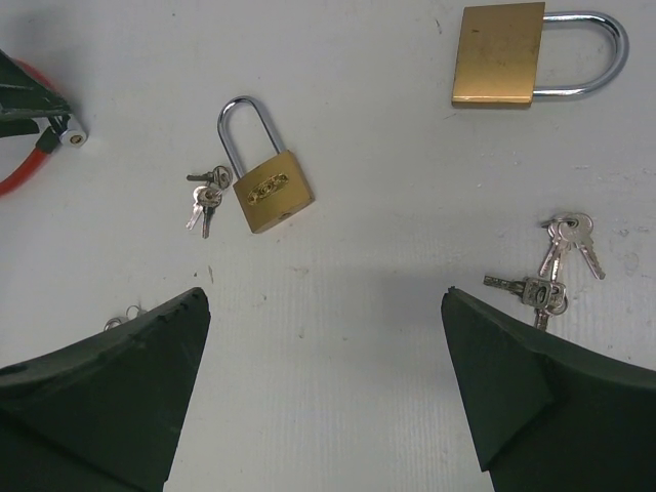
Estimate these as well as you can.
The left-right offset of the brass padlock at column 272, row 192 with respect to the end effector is 4 centimetres to the left.
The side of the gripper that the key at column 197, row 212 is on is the left.
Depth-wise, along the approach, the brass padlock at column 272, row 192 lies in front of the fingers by 15 centimetres.
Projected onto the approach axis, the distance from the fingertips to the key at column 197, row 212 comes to 17 centimetres.
